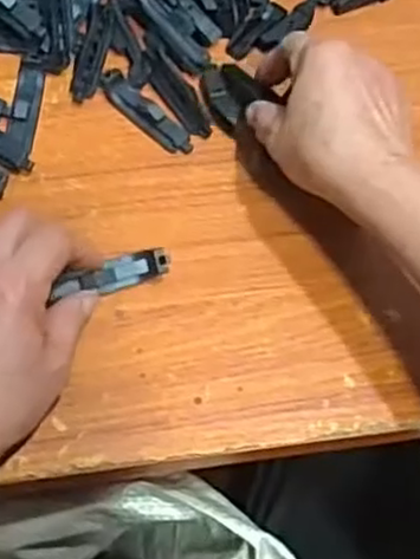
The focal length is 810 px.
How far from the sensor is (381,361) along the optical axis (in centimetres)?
46.3

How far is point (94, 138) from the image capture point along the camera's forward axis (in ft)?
1.675

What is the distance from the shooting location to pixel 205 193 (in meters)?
0.501

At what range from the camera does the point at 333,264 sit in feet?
1.597

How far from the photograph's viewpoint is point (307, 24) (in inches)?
21.89

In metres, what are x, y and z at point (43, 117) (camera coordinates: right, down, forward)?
(-0.109, -0.105, 0.513)

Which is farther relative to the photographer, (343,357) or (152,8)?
(152,8)

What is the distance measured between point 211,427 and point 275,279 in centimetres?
9.6

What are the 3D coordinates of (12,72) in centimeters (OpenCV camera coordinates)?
(-13.3, -13.9, 52.8)

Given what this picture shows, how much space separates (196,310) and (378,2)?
27.4 cm

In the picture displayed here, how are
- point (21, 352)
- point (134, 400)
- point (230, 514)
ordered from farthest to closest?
point (230, 514)
point (134, 400)
point (21, 352)

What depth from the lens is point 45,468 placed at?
42.1cm

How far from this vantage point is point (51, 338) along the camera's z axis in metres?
0.410

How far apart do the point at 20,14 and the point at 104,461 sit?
11.45 inches

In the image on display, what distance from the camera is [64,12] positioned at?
20.33 inches

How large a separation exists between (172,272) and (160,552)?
233mm

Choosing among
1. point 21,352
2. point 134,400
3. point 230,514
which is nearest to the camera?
point 21,352

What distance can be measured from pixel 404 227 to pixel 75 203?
0.203m

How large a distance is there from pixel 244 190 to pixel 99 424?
6.69 inches

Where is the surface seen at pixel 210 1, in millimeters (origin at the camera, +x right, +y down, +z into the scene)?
(0, -191, 542)

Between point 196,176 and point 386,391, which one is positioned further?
point 196,176

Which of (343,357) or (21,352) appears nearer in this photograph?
(21,352)

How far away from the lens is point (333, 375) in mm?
457
